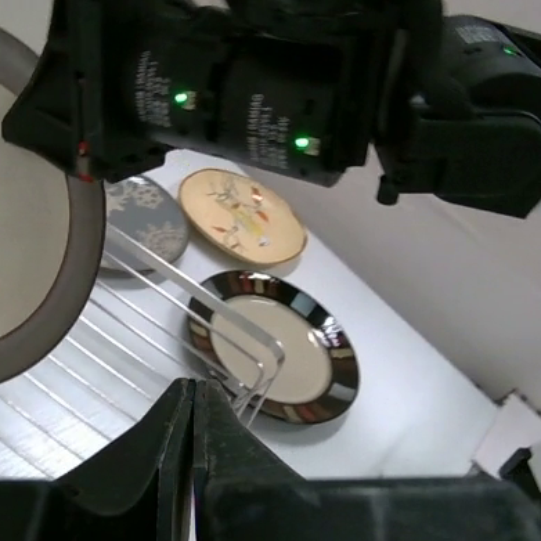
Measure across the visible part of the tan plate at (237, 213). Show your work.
Real size ~ 19.7 cm
Opposite edges: (186, 179), (299, 254)
Size in pixels = sqrt((299 - 186)**2 + (254 - 179)**2) = 136 px
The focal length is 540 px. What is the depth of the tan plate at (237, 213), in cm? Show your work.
Depth = focal length * real size / size in pixels = 540 * 19.7 / 136 = 78.2 cm
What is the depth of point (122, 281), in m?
0.62
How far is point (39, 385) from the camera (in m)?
0.49
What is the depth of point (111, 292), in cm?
59.9
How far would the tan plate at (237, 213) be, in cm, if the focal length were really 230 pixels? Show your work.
Depth = focal length * real size / size in pixels = 230 * 19.7 / 136 = 33.3 cm
